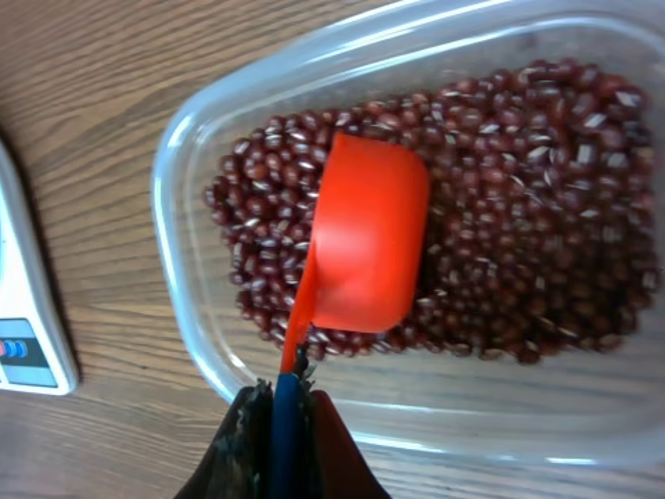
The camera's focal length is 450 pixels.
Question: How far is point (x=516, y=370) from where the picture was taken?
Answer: 18.9 cm

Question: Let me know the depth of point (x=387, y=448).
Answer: 22.1 cm

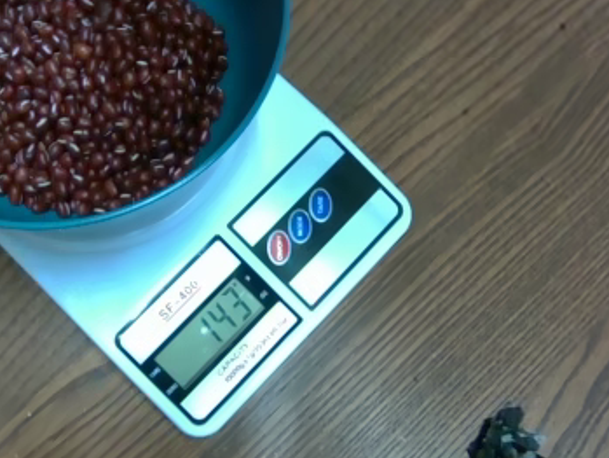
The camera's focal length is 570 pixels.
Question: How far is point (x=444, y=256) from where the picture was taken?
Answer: 29.9 cm

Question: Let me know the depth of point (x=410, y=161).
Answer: 30.9 cm

